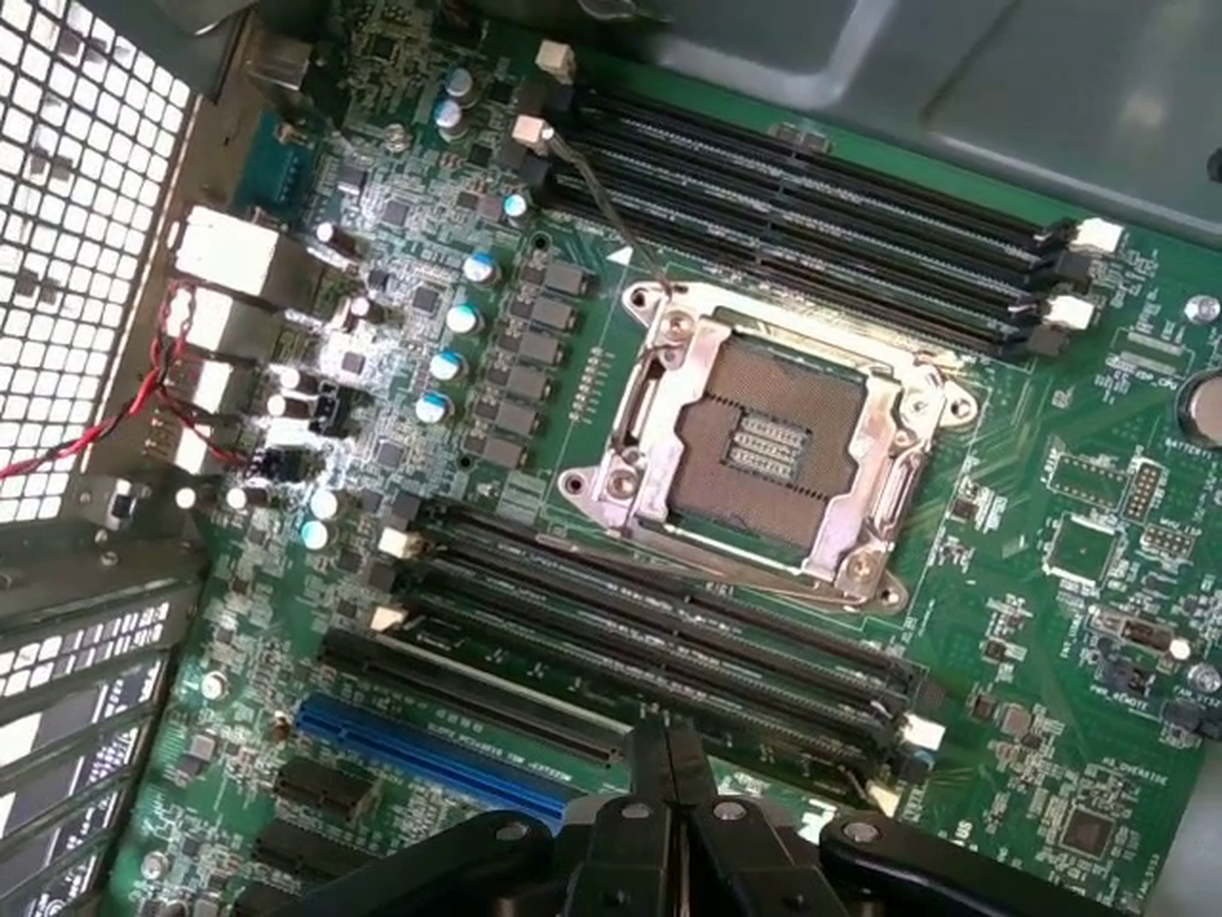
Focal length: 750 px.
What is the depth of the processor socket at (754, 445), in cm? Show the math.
Real size ≈ 8.3 cm
Edges: (621, 404), (911, 494)
Apparent size = √((911 - 621)² + (494 - 404)²) = 304 px
Depth = focal length · real size / apparent size = 750 · 8.3 / 304 = 20.5 cm
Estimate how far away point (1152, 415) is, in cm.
20.5
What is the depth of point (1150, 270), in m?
0.205
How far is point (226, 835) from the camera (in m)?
0.226
